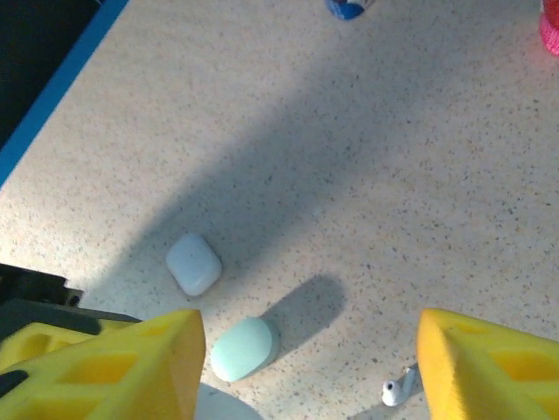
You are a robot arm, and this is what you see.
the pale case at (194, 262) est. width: 4.5 centimetres
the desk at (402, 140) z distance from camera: 37.2 centimetres
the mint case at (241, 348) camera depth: 32.1 centimetres
